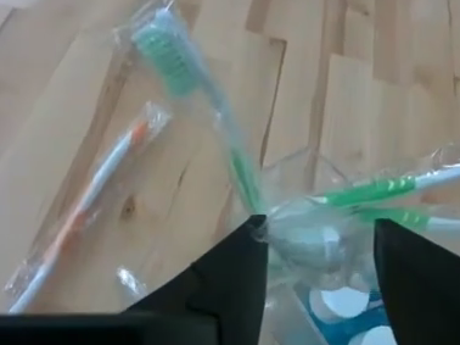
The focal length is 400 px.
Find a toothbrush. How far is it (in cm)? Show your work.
Pixel: (142, 131)
Edge pixels: (33, 275), (159, 108)
Apparent size = sqrt((159 - 33)^2 + (275 - 108)^2) = 209 px
True size ≈ 14.3 cm
Distance from the camera = focal length * true size / apparent size = 400 * 14.3 / 209 = 27.4 cm
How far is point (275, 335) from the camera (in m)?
0.247
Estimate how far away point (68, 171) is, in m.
0.270
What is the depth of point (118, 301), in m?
0.238
